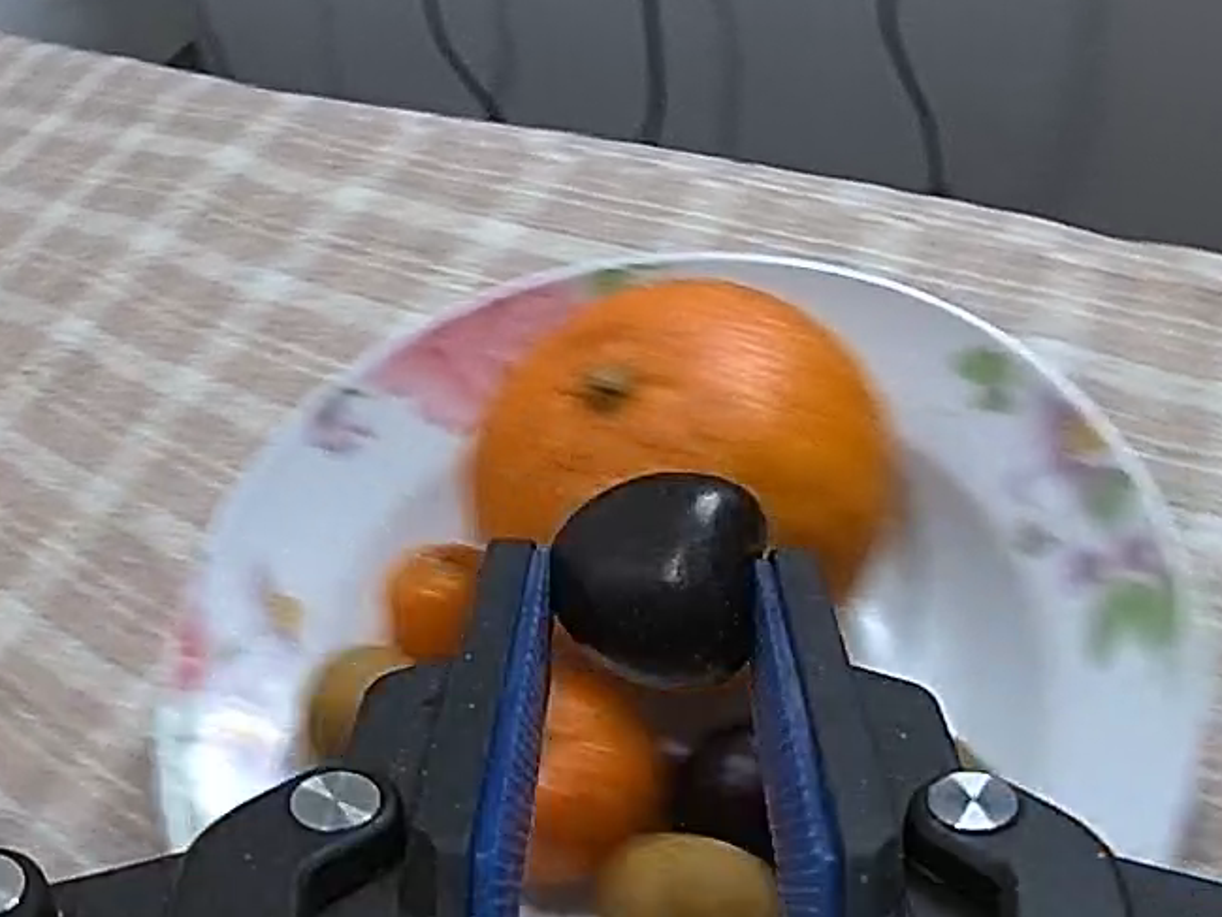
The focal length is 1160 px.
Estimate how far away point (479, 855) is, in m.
0.074
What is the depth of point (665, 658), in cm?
11.7
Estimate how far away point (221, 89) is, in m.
0.375
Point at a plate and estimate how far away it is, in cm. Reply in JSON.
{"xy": [1119, 720], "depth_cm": 16.6}
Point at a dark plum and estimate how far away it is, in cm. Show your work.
Position in the image: (663, 577)
Edge pixels: (659, 475), (659, 686)
Size in the image = 686 - 475 = 211 px
Physical size ≈ 2.3 cm
Distance = focal length · physical size / size in the image = 1160 · 2.3 / 211 = 12.6 cm
